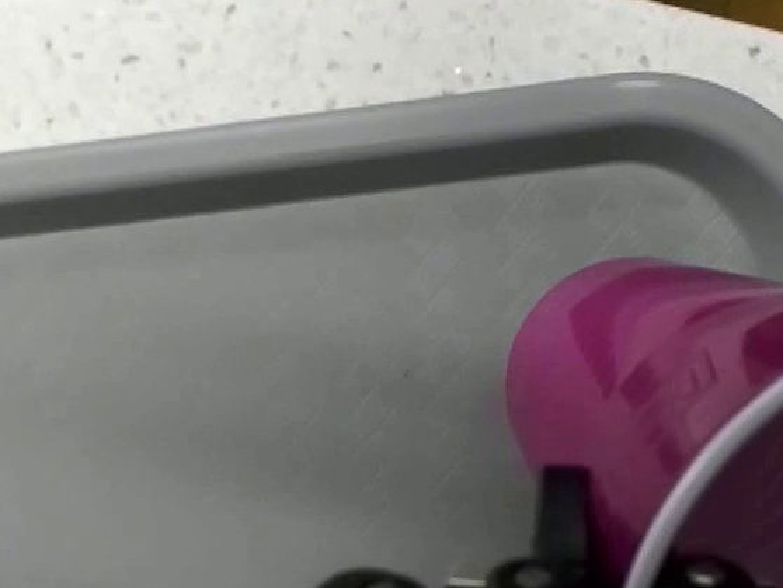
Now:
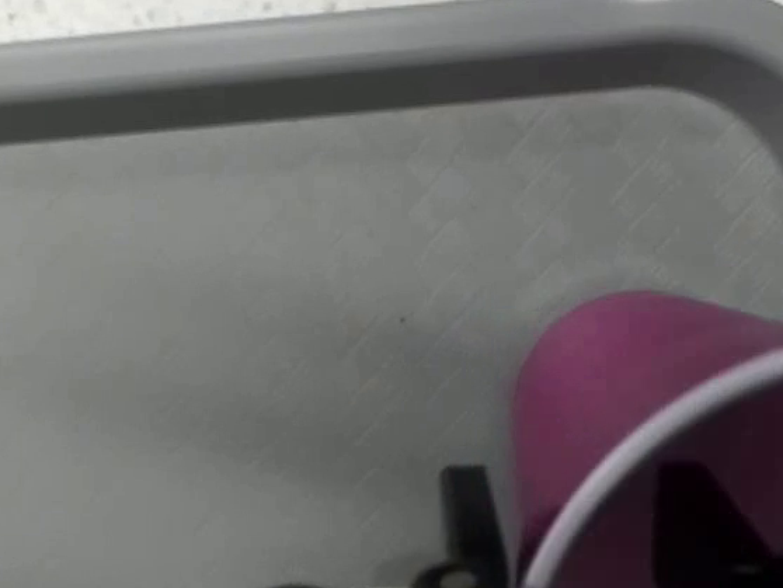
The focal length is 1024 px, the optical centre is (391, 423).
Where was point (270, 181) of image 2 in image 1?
[281, 257]
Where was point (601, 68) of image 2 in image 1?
[573, 148]
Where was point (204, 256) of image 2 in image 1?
[224, 325]
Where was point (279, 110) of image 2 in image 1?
[288, 194]
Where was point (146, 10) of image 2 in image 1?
[168, 111]
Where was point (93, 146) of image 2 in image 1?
[123, 232]
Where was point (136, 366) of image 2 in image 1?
[166, 426]
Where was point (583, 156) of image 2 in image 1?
[561, 225]
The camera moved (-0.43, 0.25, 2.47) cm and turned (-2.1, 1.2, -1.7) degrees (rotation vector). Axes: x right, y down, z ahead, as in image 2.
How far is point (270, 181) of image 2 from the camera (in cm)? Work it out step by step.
Match in image 1: (281, 257)
Lens distortion: small
Corrected for the turn = (281, 257) rotated by (2.1, -1.2, 1.7) degrees = (264, 214)
Shift in y = 214 - 181 = 33 px
Pixels from centre = 214 - 423 = -209 px
Depth = (focal length * move down - pixels from centre * move ahead) / shift = (1024 * 0.25 - (-209) * 2.47) / 33 = (256 - (-516.23)) / 33 = 772.23 / 33 = 23.4 cm
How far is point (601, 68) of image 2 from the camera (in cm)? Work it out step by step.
Match in image 1: (573, 148)
Lens distortion: small
Corrected for the turn = (573, 148) rotated by (2.1, -1.2, 1.7) degrees = (561, 114)
Shift in y = 114 - 68 = 46 px
Pixels from centre = 114 - 423 = -309 px
Depth = (focal length * move down - pixels from centre * move ahead) / shift = (1024 * 0.25 - (-309) * 2.47) / 46 = (256 - (-763.23)) / 46 = 1019.23 / 46 = 22.2 cm
